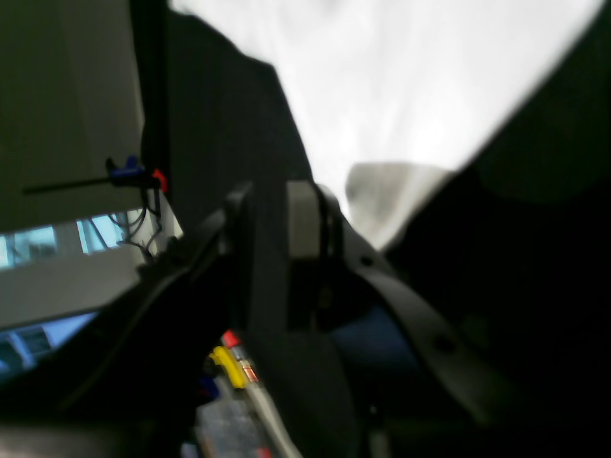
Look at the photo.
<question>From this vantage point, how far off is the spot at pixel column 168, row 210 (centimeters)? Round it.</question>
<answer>68 cm</answer>
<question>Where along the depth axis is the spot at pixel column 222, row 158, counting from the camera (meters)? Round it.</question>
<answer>0.36 m</answer>
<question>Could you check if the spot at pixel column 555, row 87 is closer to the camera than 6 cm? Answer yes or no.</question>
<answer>no</answer>
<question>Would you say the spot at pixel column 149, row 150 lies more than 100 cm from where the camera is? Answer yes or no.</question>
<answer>no</answer>
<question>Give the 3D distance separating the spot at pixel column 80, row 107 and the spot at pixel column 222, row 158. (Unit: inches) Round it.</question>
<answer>19 in</answer>
